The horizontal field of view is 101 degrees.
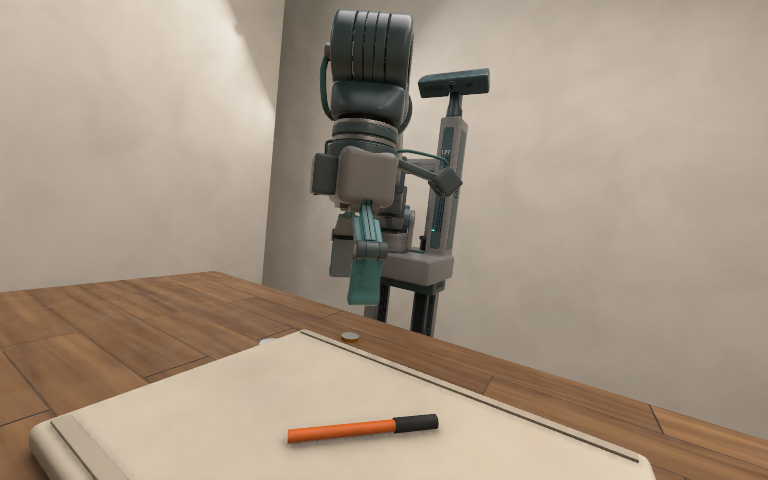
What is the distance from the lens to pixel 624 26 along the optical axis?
170.8cm

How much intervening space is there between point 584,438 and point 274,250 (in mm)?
3050

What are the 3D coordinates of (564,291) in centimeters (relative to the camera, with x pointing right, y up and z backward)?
(106.8, -30.5, -186.4)

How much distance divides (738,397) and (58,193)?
339.2 cm

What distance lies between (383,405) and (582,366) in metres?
1.92

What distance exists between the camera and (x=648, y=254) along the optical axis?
1668 mm

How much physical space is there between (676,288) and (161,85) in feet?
9.85

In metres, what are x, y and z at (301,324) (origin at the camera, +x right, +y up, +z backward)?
(-0.180, -0.185, -0.689)

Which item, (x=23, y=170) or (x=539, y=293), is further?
(x=539, y=293)

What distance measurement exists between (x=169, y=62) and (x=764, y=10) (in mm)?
3017

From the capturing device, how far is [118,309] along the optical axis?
659 mm

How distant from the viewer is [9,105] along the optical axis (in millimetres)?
1341

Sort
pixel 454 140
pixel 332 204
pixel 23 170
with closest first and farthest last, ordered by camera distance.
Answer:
pixel 454 140
pixel 23 170
pixel 332 204

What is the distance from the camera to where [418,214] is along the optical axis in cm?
233.0

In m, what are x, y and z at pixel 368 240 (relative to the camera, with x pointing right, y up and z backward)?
(-0.013, 0.000, -0.258)

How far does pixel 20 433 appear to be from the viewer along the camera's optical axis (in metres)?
0.32

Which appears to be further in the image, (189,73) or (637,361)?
(189,73)

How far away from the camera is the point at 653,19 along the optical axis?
164.7cm

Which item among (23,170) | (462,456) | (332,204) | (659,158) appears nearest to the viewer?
(462,456)

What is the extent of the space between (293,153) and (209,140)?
37.27 inches

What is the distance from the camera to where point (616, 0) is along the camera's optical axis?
5.658ft

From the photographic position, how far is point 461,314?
2.18m
